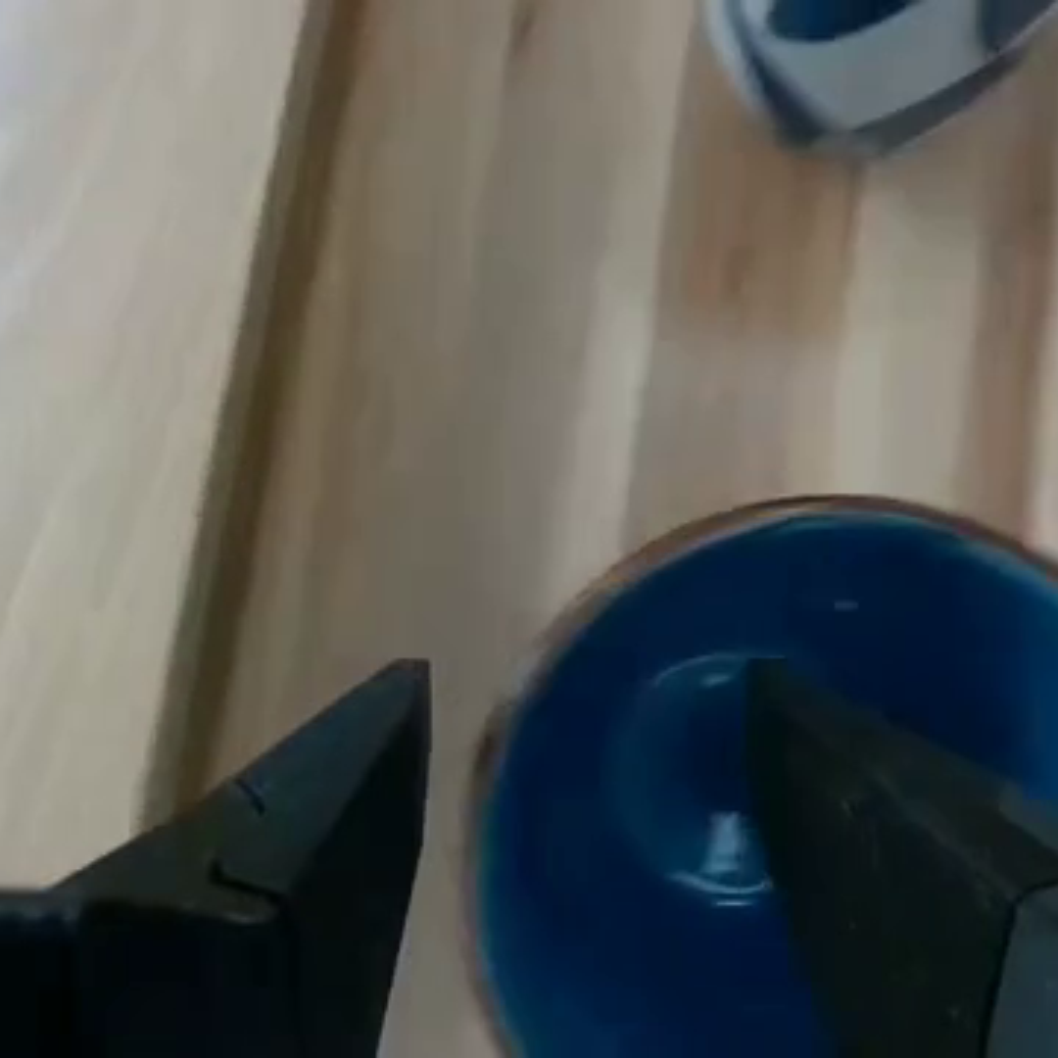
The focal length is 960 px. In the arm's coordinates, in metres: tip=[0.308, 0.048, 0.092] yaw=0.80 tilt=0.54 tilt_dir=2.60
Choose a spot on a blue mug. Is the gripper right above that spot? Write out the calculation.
Blue mug: at (627, 689)
Going straight down, the gripper lands at: (619, 706)
Offset right in the image ≈ 0.002 m
Offset up in the image ≈ 0.004 m
Image right, in the arm's axes = (cos(yaw), sin(yaw)) = (cos(0.80), sin(0.80)) = (0.697, 0.717)
Image up, in the arm's axes = (-sin(yaw), cos(yaw)) = (-0.717, 0.697)
Move = offset right · image right + offset up · image up = 0.002 · (0.697, 0.717) + 0.004 · (-0.717, 0.697) = (-0.001, 0.004) m
Target = tip + move = (0.308, 0.048) + (-0.001, 0.004) = (0.307, 0.052) m
Length of the move = √((-0.001)² + 0.004²) = 0.004 m
Lined up (within 0.02 m)? 0.004 < 0.02, so yes
